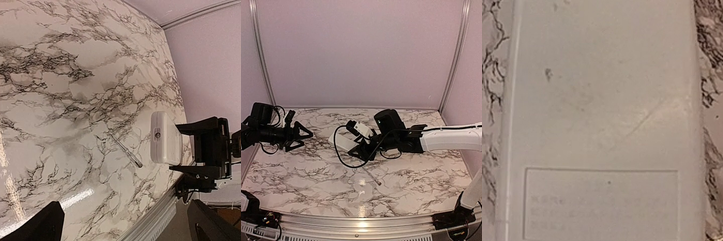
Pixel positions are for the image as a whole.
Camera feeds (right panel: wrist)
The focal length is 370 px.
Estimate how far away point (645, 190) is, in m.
0.09
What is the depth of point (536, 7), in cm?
10.2
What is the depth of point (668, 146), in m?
0.09
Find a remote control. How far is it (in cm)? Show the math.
Pixel: (597, 150)
Endpoints: (502, 149), (702, 149)
Apparent size = 702 - 502 = 200 px
Physical size ≈ 5.1 cm
Depth = focal length × physical size / apparent size = 370 × 5.1 / 200 = 9.4 cm
